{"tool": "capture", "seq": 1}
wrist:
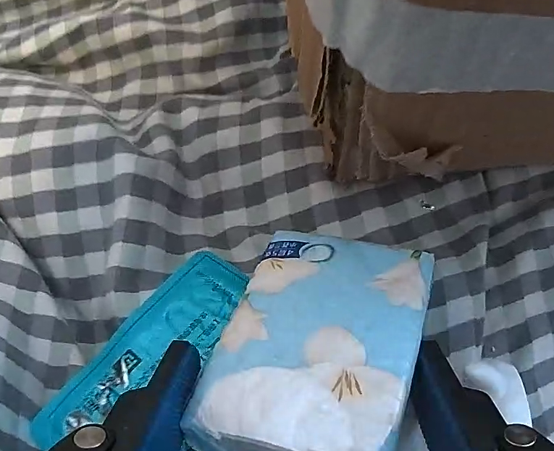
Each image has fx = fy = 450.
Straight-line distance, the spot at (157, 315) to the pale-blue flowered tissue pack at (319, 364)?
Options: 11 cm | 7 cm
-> 7 cm
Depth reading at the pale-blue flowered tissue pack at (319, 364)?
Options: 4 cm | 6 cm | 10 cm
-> 10 cm
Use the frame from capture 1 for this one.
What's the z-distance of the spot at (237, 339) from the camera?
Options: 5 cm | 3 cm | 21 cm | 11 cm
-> 11 cm
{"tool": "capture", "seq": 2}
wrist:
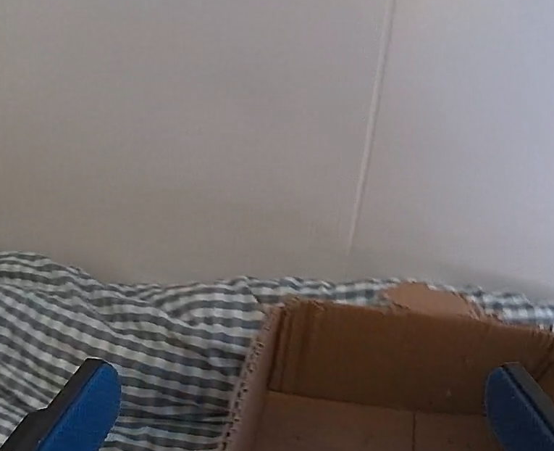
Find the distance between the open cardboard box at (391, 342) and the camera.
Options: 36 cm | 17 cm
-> 36 cm
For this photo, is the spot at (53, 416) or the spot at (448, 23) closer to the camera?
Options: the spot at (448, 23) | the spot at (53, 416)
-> the spot at (53, 416)
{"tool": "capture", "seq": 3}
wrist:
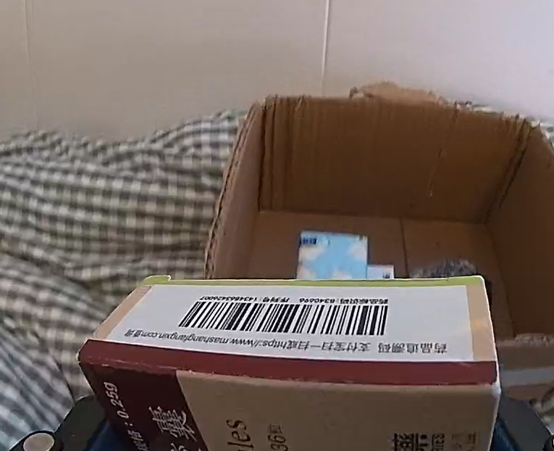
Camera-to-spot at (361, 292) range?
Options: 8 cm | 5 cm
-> 8 cm
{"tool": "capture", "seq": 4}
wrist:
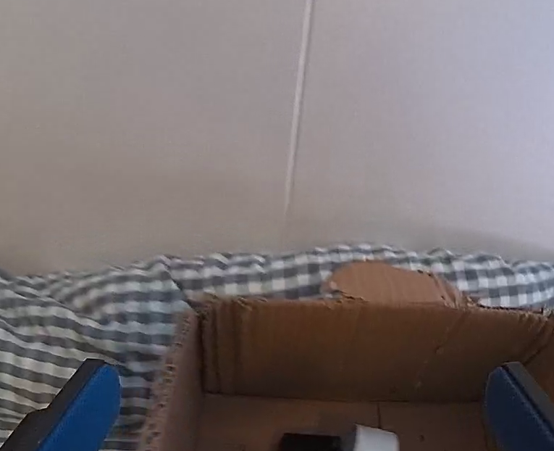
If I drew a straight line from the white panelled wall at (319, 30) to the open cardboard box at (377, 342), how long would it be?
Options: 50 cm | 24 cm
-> 24 cm
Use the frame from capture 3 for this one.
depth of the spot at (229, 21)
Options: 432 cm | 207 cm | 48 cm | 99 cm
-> 48 cm
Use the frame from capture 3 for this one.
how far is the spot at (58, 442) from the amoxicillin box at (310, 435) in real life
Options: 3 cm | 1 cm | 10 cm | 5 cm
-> 5 cm
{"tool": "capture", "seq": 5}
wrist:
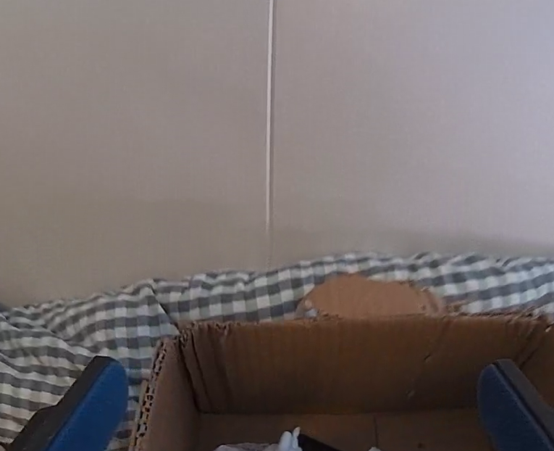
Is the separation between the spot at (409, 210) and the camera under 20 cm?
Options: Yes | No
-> No
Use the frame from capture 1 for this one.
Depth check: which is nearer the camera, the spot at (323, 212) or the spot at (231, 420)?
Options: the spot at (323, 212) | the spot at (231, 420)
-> the spot at (231, 420)
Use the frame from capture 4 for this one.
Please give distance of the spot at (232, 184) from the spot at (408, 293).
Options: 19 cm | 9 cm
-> 19 cm
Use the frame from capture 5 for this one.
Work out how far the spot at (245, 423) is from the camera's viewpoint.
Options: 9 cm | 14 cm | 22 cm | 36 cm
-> 36 cm
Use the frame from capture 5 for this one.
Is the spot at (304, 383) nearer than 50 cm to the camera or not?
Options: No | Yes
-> Yes
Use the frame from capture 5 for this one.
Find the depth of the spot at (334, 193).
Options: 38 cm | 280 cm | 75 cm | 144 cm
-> 38 cm
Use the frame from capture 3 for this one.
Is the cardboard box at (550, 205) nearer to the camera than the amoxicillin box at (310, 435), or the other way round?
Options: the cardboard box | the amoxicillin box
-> the amoxicillin box
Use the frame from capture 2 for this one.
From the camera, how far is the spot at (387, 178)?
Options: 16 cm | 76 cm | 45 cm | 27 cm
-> 45 cm
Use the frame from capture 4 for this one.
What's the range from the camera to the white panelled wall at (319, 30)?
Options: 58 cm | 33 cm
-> 33 cm
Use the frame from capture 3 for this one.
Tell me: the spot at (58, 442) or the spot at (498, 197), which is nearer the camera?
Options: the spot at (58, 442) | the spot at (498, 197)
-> the spot at (58, 442)
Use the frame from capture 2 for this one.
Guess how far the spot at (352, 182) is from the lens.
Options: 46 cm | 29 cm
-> 46 cm
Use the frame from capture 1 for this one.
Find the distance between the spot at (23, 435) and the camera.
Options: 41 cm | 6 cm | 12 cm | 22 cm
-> 12 cm
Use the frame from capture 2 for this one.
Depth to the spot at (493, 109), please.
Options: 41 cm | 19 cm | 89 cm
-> 41 cm
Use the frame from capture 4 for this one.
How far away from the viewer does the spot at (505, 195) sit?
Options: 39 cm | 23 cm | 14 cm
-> 39 cm
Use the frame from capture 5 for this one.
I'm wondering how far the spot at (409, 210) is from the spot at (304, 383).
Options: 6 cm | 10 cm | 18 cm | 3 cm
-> 18 cm
